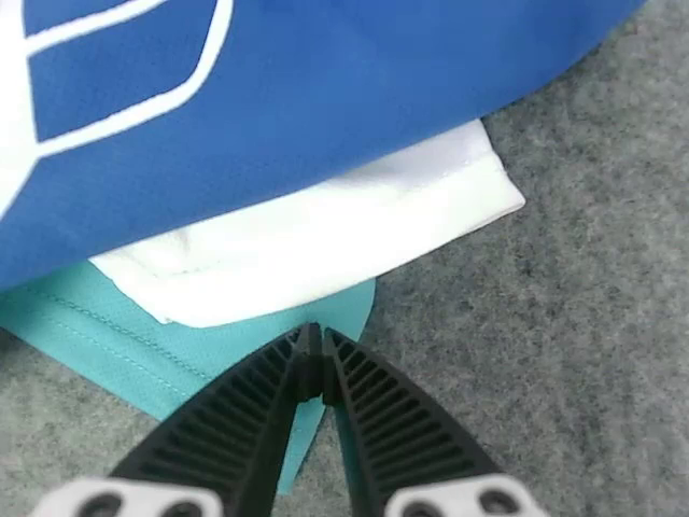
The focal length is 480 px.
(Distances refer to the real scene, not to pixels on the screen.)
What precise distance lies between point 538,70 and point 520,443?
0.336ft

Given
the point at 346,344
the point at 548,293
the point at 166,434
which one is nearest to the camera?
the point at 166,434

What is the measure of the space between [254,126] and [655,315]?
0.120 m

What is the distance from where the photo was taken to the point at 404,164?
0.454 feet

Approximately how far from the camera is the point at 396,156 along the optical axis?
138 mm

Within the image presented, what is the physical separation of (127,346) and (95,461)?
0.034 meters

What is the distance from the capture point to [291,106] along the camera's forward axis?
0.126m

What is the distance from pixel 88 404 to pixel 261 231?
7.0 cm

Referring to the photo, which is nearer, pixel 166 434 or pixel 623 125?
pixel 166 434

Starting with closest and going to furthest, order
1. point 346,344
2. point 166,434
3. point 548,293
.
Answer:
point 166,434 < point 346,344 < point 548,293

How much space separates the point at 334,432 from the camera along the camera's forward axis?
0.442ft

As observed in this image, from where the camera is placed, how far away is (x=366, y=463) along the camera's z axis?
8.0 centimetres

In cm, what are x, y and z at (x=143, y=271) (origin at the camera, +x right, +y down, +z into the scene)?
(-6.0, 0.4, 13.8)

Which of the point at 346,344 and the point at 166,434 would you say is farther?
the point at 346,344

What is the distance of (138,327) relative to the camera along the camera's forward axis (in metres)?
0.140

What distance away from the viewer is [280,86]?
0.126m

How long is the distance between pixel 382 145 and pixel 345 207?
0.020m

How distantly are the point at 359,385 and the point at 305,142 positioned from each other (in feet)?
0.211

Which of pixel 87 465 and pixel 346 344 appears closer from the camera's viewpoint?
pixel 346 344

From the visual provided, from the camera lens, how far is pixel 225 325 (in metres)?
0.139

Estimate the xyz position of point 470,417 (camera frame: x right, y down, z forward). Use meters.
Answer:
(0.032, 0.043, 0.133)

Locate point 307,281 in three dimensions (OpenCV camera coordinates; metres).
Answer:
(-0.013, 0.006, 0.136)

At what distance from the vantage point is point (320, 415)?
0.134 m
